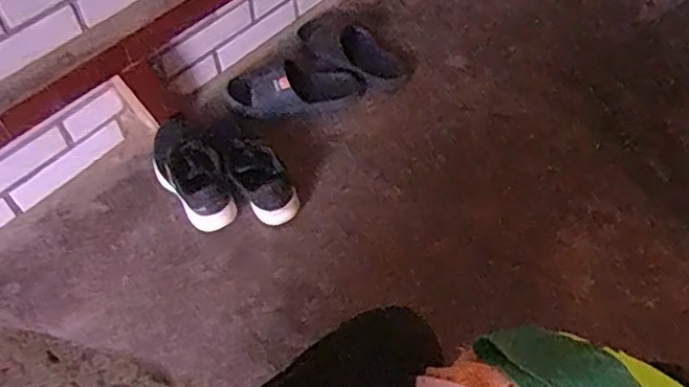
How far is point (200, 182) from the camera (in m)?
1.136
